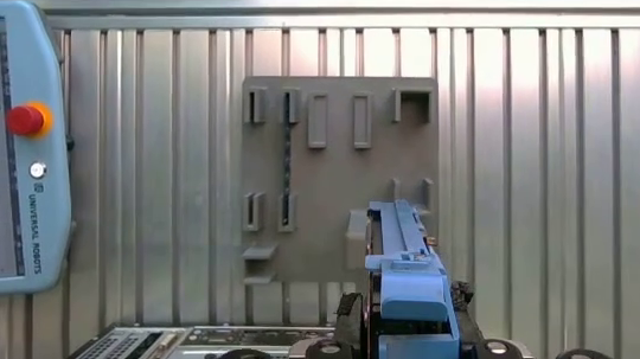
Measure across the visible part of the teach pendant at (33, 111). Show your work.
Real size ≈ 28.7 cm
Endpoints: (33, 5), (33, 292)
Size in the image = 292 - 5 = 287 px
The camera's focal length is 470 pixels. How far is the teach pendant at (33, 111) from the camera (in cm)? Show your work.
Depth = focal length · real size / size in the image = 470 · 28.7 / 287 = 47.0 cm
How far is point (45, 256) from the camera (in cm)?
46.0
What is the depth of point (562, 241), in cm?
50.4
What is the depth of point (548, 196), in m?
0.504
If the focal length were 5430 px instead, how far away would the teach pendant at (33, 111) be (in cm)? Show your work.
Depth = focal length · real size / size in the image = 5430 · 28.7 / 287 = 543.0 cm
